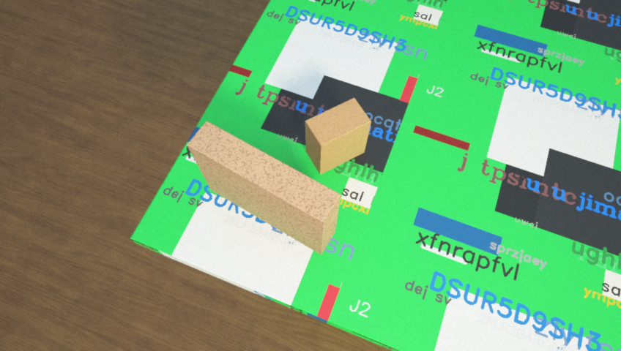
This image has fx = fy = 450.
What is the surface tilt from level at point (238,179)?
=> about 90°
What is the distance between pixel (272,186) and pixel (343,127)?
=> about 13 centimeters
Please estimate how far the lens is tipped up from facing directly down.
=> about 25°
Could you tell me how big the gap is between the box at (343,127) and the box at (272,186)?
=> about 6 centimeters
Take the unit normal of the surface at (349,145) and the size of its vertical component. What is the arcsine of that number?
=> about 0°
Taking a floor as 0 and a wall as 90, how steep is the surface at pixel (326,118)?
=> about 0°
